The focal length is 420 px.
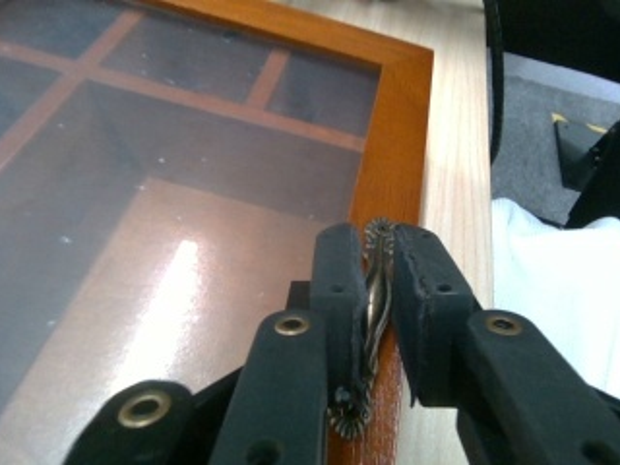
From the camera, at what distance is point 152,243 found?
185 millimetres

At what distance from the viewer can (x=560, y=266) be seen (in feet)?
0.797

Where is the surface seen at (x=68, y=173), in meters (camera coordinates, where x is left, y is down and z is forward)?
(0.110, -0.027, 0.198)

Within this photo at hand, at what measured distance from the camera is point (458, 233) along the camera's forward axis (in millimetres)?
214

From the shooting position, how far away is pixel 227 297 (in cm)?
17.5

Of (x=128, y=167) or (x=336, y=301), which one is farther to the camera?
(x=128, y=167)

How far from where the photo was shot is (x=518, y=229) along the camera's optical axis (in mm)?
266

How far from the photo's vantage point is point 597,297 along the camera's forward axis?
23.0cm

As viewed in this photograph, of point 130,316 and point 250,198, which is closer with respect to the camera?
point 130,316

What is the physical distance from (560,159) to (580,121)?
0.282m

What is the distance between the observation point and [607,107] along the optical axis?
4.965 feet

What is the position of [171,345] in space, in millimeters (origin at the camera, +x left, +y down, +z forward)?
(51, 42, 160)

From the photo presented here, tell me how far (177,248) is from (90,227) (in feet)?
0.125

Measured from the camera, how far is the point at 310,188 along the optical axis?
0.211 meters

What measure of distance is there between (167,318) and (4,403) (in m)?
0.054

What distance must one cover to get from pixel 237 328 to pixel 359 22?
0.823 feet

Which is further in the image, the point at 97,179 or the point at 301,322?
the point at 97,179
